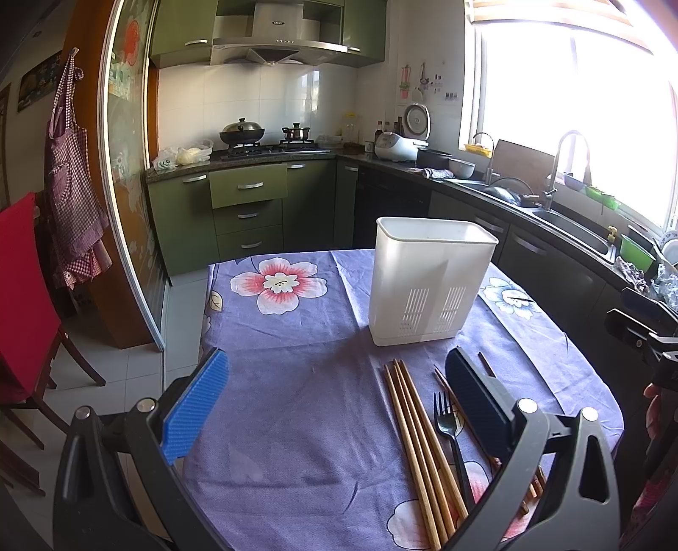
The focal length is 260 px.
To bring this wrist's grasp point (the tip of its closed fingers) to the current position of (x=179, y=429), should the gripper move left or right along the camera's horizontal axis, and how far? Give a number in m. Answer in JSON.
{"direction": "left", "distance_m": 0.051}

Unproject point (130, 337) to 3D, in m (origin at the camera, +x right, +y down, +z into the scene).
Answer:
(-1.102, 0.316, 1.045)

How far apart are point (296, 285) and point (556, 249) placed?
2.517ft

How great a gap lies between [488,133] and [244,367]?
1761 mm

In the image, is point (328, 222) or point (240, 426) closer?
point (240, 426)

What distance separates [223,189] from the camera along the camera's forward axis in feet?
4.377

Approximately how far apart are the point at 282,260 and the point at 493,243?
0.387 meters

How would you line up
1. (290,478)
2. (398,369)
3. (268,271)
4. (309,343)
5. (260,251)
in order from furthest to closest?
1. (260,251)
2. (268,271)
3. (309,343)
4. (398,369)
5. (290,478)

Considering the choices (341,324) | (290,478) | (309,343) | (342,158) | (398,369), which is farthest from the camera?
(342,158)

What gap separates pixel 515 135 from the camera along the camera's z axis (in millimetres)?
1090

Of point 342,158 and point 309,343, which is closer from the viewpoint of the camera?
point 309,343

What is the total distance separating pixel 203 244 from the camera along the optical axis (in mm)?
1548

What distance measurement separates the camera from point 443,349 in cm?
33.1

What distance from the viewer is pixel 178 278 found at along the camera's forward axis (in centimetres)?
160.3

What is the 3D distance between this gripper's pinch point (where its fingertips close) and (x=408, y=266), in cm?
15.9

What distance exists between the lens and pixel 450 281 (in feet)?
0.924

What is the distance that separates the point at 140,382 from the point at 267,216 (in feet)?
4.178

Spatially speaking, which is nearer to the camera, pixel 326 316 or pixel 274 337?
pixel 274 337

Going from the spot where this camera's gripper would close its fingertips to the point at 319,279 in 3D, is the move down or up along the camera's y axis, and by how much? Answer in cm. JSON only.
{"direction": "up", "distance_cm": 3.3}

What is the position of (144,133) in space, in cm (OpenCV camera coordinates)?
(-120.7, -90.9, 111.1)

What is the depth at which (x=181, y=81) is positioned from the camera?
4.175ft

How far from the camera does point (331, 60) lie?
1.615 m

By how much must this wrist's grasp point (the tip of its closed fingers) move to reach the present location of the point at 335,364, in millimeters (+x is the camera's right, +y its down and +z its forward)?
(-1, 70, 177)

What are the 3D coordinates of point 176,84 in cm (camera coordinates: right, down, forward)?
(-120.8, -146.3, 126.2)

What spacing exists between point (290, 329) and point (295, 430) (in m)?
0.153

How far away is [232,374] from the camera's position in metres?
0.281

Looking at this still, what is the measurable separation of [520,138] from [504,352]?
1.443 meters
